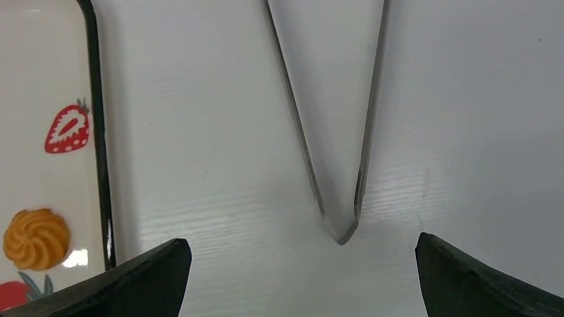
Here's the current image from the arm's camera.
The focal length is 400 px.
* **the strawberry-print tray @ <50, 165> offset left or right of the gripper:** 17.5 cm left
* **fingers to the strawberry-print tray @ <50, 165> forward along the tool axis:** 10.5 cm
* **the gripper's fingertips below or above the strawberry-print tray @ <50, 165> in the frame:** below
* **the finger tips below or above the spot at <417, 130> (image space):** below
